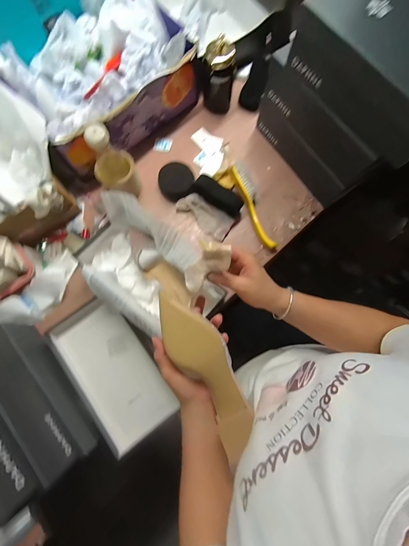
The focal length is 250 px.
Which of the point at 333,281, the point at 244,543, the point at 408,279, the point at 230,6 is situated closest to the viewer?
the point at 244,543

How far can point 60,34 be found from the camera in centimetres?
55.9

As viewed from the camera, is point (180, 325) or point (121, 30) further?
point (121, 30)

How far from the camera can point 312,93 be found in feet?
1.518

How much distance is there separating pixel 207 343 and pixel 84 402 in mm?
341

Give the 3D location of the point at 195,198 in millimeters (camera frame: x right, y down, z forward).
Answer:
(-21, -186, 609)

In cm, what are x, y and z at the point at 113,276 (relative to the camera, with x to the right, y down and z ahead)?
(-18.5, 0.7, 50.1)

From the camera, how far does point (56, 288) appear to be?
0.564 metres

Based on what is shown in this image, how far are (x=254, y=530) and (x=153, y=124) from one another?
2.465 feet

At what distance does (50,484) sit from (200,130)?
78.4cm

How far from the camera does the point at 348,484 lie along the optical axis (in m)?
0.193

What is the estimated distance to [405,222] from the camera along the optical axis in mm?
1103

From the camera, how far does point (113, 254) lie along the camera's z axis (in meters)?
0.566

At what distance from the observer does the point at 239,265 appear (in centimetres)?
37.1

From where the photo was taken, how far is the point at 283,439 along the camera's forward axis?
0.859 feet

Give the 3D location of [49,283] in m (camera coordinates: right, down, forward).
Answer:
(-0.354, 0.024, 0.561)

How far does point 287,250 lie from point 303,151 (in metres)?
0.819

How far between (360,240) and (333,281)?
321 mm

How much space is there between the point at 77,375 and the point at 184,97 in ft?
2.339

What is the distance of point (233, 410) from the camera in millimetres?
350

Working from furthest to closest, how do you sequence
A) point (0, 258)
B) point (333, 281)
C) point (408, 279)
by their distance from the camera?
1. point (333, 281)
2. point (408, 279)
3. point (0, 258)

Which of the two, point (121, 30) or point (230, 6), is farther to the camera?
point (230, 6)

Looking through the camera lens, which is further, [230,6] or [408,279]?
[408,279]
